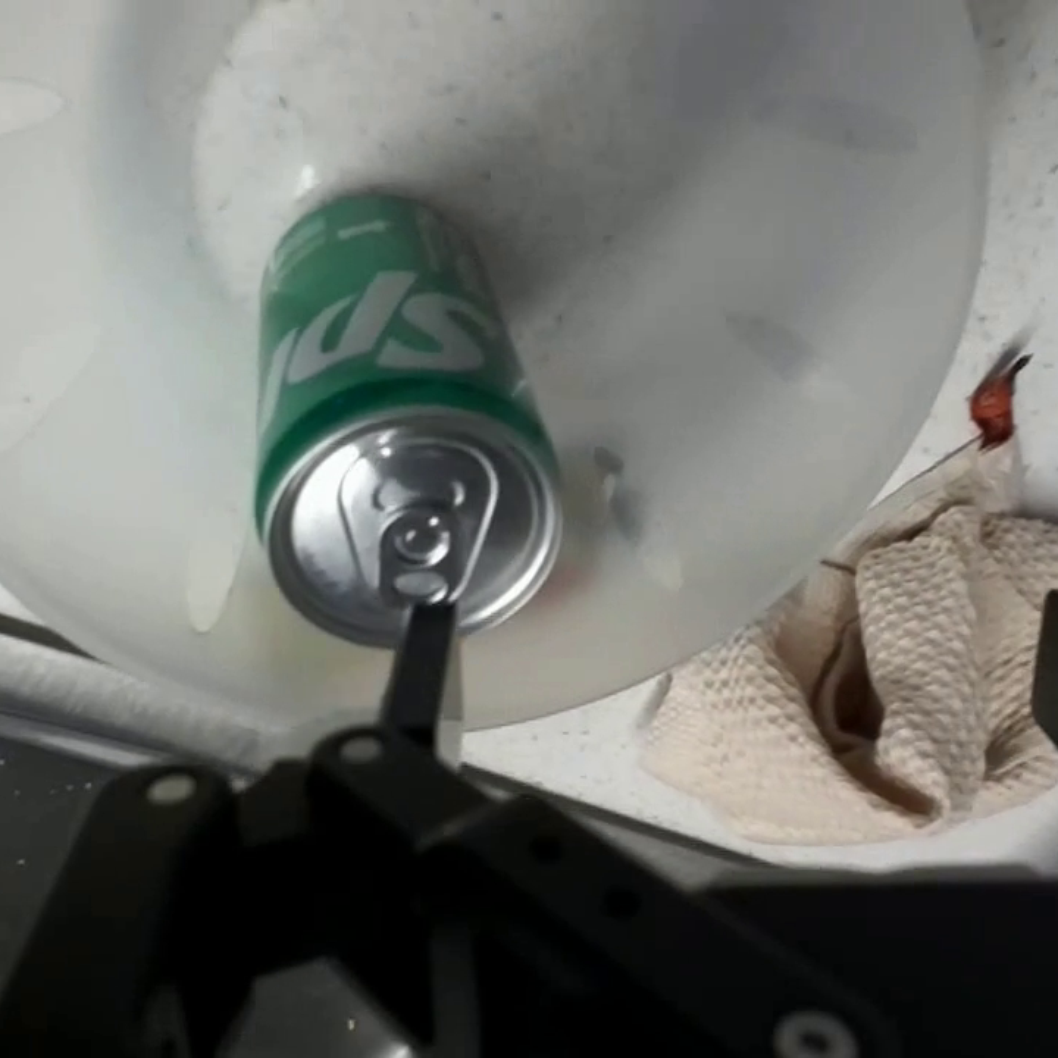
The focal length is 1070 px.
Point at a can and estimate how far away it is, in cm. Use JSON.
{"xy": [410, 516], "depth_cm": 18.7}
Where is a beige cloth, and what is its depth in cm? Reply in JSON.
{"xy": [848, 732], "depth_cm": 33.4}
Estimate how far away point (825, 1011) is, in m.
0.070
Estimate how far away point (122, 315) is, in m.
0.262
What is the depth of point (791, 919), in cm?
8.9
